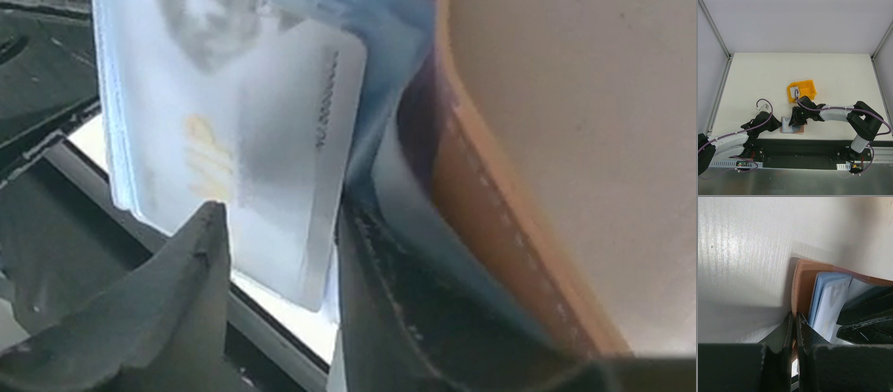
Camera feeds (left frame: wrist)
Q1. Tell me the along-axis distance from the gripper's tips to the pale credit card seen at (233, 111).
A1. 1.3 centimeters

